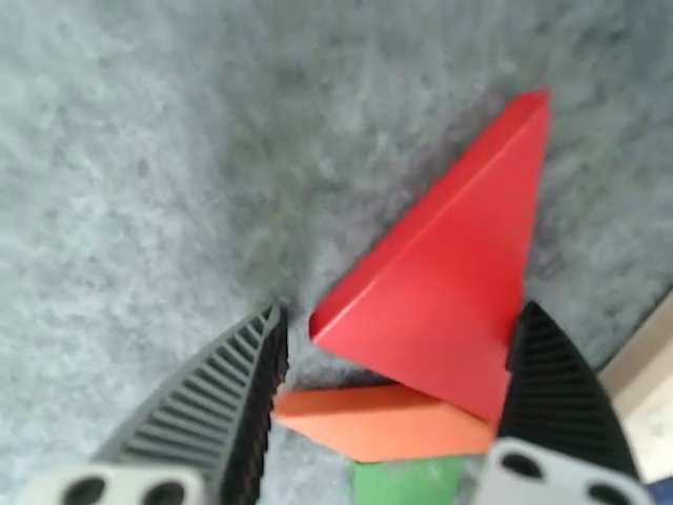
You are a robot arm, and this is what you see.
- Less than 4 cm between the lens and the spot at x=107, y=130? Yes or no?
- no
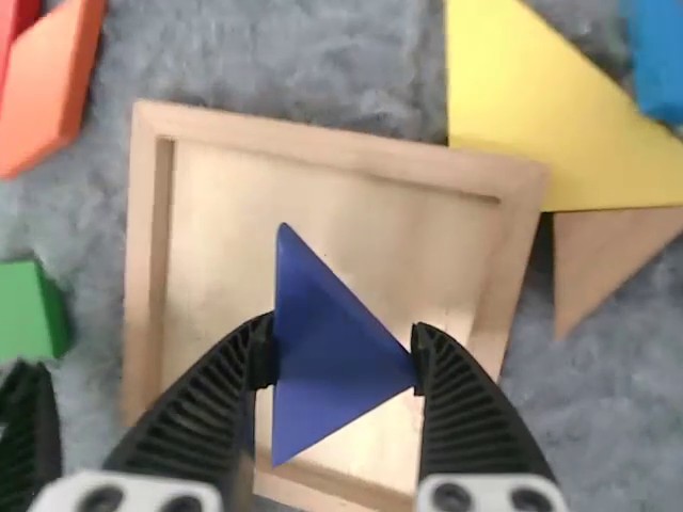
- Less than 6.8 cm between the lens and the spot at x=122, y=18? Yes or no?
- no
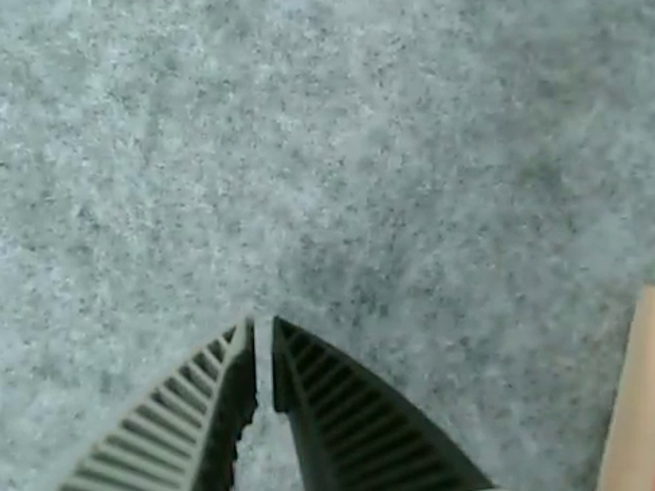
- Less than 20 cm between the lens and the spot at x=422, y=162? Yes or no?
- yes
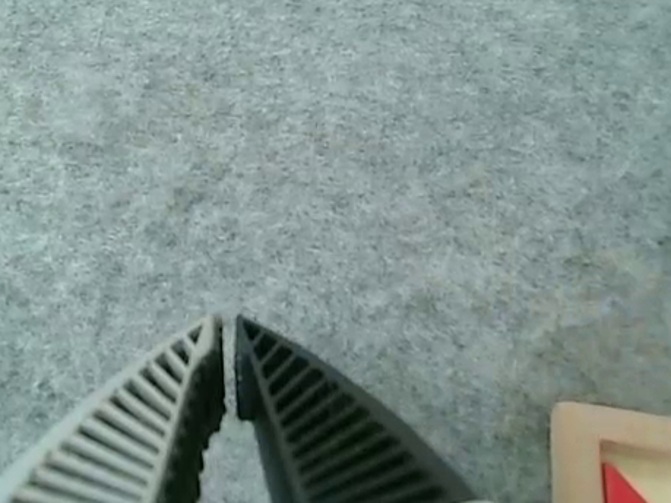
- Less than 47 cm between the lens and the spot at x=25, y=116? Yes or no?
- yes
